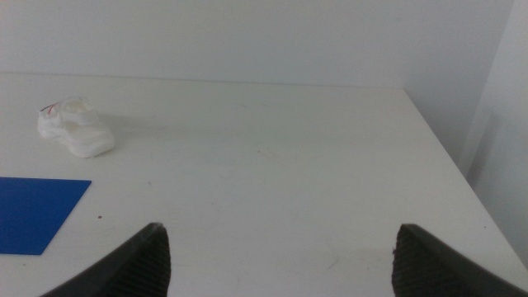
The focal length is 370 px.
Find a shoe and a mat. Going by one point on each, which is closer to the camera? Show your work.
Shoe: at (76, 131), depth ≈ 43.8 cm
Mat: at (37, 215), depth ≈ 34.3 cm
Comparison: 34.3 < 43.8
Closer: mat
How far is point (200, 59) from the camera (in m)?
0.625
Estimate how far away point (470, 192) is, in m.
0.407
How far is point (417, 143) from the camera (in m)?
0.495
